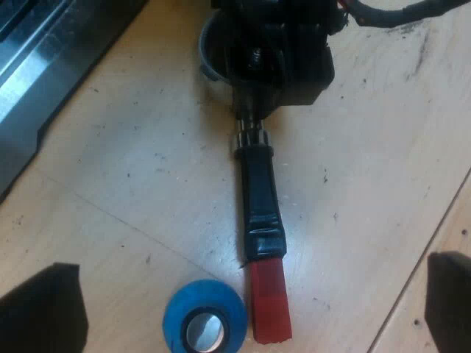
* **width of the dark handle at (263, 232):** 2.1 centimeters.
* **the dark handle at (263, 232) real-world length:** 7.1 centimeters.
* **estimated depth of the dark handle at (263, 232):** 26.7 centimeters.
